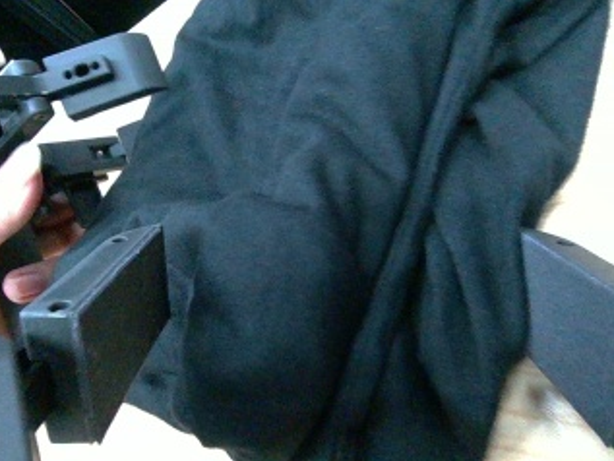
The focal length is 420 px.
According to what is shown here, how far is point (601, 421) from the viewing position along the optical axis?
0.07 metres

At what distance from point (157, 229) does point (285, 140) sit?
0.147 ft

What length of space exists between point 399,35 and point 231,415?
10.3 cm

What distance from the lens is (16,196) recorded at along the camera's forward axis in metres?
0.15

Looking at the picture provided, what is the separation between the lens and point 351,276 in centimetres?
9.5

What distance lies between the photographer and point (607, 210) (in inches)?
3.93

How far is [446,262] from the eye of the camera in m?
0.10

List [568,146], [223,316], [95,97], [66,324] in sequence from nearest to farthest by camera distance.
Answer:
[66,324]
[223,316]
[568,146]
[95,97]

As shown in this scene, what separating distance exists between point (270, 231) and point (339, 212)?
0.054 feet

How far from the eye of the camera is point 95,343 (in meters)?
0.07

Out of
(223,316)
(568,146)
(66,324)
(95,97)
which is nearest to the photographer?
(66,324)

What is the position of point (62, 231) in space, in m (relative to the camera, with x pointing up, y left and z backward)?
(0.000, 0.121, -0.203)

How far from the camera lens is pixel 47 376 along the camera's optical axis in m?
0.06

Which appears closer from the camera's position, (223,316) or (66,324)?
(66,324)

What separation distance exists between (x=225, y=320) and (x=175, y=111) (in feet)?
0.41

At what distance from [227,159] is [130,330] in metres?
0.09

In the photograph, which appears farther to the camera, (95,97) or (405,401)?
(95,97)

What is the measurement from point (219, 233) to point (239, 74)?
0.10 meters

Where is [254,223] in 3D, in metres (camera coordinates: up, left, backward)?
(0.001, 0.012, -0.092)

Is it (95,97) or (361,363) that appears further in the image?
(95,97)

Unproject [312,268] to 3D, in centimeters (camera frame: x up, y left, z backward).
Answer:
(-0.8, -0.1, -8.8)

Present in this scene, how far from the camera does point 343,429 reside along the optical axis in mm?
93

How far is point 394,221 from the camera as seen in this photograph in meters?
0.10
